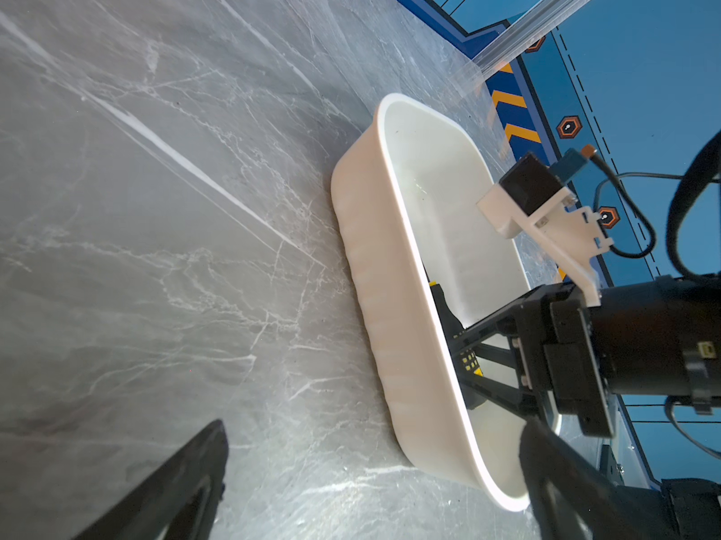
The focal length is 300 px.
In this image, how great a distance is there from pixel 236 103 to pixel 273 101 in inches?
1.15

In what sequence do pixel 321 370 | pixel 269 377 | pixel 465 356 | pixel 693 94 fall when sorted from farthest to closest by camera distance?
pixel 693 94, pixel 465 356, pixel 321 370, pixel 269 377

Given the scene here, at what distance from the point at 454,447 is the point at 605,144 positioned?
30.29 inches

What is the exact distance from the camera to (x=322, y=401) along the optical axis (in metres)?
0.170

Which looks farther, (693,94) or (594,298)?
(693,94)

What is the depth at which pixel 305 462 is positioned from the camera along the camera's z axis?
0.154 meters

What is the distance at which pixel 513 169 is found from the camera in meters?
0.188

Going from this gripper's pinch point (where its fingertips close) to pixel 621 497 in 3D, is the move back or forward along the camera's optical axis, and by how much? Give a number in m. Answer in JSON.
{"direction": "back", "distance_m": 0.033}

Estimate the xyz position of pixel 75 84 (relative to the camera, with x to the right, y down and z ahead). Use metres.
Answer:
(-0.120, -0.074, 0.136)

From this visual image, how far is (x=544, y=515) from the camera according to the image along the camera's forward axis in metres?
0.082

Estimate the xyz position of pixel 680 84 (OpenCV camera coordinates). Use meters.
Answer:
(0.628, -0.341, 0.546)

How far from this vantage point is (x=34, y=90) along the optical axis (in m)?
0.126

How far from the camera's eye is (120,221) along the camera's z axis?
133 millimetres

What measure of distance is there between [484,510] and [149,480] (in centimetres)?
25.8

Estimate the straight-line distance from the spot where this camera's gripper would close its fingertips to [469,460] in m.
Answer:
0.083

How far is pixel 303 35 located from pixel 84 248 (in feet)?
0.738

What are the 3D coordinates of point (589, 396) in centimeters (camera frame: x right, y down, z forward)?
(12.2, 6.2, 15.3)

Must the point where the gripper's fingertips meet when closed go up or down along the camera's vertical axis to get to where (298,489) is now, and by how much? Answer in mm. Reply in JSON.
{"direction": "down", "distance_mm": 49}

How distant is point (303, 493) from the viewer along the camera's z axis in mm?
150

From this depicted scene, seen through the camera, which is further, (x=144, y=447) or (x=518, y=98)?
(x=518, y=98)

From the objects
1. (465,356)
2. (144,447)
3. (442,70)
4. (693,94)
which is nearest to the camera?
(144,447)

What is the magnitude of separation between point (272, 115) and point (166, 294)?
0.128 metres

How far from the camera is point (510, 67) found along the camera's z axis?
0.712m

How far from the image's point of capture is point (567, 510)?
7.9cm

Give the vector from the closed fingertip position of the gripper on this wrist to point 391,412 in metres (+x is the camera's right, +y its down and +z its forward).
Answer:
(0.015, 0.035, 0.099)

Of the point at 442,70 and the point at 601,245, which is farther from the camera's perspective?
the point at 442,70

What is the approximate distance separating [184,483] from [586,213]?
0.207m
